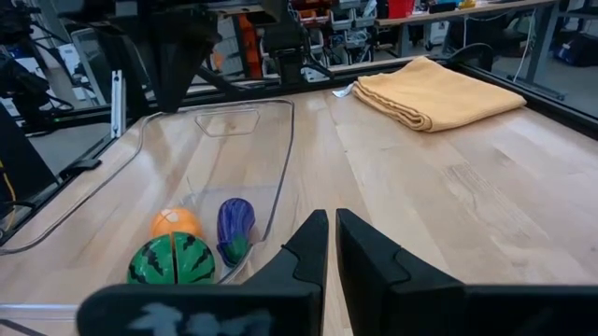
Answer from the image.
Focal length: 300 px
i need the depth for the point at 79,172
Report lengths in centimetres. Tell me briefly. In camera coordinates, the point at 79,172 has a depth of 43.8 cm.
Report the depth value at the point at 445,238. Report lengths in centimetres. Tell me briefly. The point at 445,238 appears at a camera distance of 25.1 cm.
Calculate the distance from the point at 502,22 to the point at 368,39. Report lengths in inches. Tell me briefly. The real-world distance between the point at 502,22 and the point at 368,39 is approximately 37.9 in.
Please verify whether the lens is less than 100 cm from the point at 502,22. nope
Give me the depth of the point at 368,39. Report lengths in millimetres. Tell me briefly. The camera is separated from the point at 368,39 by 1610 mm.
